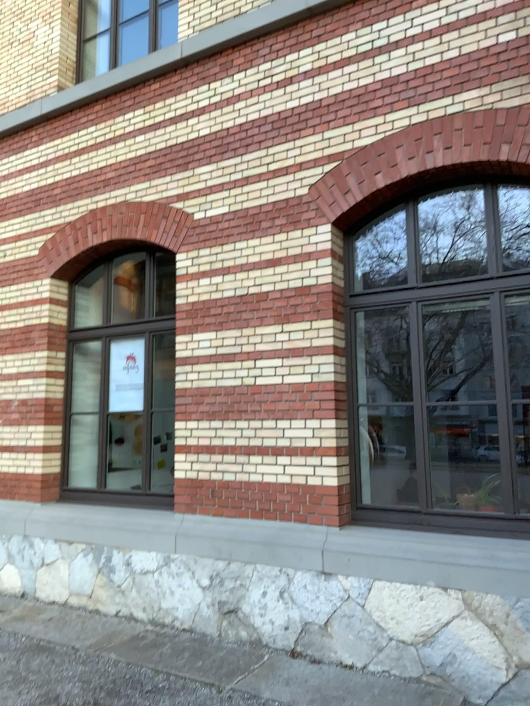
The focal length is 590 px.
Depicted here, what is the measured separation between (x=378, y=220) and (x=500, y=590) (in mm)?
2791

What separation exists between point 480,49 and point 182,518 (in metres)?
4.28

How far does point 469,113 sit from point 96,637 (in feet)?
15.5

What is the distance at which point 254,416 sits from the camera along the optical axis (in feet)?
15.8

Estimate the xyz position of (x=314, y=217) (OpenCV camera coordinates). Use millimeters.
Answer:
(409, -1028, 4750)

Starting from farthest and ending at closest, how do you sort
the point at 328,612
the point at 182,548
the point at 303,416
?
the point at 182,548, the point at 303,416, the point at 328,612

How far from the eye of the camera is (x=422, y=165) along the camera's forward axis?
4375 millimetres

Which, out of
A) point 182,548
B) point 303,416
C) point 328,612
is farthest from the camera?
point 182,548

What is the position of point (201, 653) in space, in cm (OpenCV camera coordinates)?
(-44, 219, 419)

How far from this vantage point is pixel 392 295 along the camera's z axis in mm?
4531

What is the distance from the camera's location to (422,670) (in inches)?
151

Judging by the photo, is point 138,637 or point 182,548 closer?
point 138,637

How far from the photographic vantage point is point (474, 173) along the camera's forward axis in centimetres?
428

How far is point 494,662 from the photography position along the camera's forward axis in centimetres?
363

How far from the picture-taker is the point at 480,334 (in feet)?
14.0

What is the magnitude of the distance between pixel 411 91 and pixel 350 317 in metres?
1.77

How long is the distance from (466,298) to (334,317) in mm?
980

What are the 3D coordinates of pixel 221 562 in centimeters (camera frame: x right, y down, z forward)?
(-34, 173, 469)

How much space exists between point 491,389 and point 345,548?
1.54 meters

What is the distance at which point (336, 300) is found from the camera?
4.59 m

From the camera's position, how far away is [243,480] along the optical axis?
481 centimetres

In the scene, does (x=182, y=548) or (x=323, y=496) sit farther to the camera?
(x=182, y=548)

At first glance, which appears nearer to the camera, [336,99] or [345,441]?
[345,441]
